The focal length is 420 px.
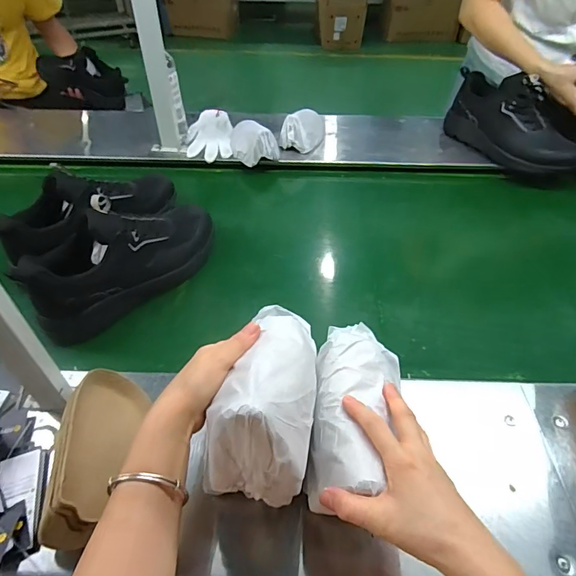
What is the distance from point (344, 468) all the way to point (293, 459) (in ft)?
0.162

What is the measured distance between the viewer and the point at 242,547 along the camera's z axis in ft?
1.597

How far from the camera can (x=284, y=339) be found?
1.365ft

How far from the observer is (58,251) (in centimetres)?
61.8

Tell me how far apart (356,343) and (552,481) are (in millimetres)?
269

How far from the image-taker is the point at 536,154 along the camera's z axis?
0.831 metres

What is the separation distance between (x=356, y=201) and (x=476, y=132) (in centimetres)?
32.3

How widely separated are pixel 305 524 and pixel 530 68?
95.4 centimetres

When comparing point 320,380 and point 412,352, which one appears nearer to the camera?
point 320,380

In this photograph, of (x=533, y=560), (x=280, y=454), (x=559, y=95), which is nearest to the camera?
(x=280, y=454)

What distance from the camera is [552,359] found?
619 mm

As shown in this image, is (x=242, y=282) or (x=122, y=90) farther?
(x=122, y=90)

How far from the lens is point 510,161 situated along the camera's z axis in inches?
35.02

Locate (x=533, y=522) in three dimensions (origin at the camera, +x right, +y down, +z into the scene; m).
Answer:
(0.260, 0.248, 0.442)

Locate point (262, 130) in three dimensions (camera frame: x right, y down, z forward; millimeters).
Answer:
(-54, -334, 884)

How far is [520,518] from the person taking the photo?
449 mm

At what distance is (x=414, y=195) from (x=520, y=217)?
218 millimetres

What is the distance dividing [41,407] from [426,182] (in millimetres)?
838

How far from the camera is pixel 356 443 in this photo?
36.1 centimetres

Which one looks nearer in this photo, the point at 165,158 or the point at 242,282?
the point at 242,282

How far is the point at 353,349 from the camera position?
443 mm

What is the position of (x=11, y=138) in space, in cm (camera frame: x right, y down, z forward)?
(-85.0, -46.0, 128.0)

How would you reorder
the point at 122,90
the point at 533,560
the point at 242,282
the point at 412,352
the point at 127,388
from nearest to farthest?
the point at 533,560 → the point at 127,388 → the point at 412,352 → the point at 242,282 → the point at 122,90
